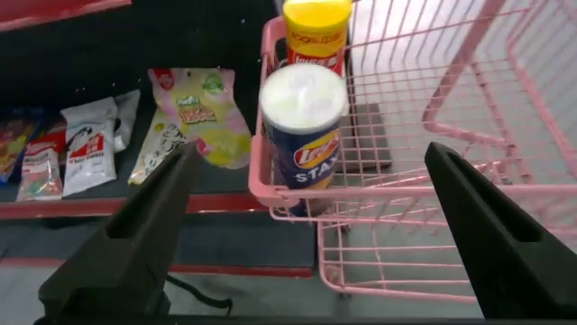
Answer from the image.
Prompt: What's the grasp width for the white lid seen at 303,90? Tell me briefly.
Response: Just about 6.7 cm.

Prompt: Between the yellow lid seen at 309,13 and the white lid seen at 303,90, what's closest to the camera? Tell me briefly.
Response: The white lid, I think.

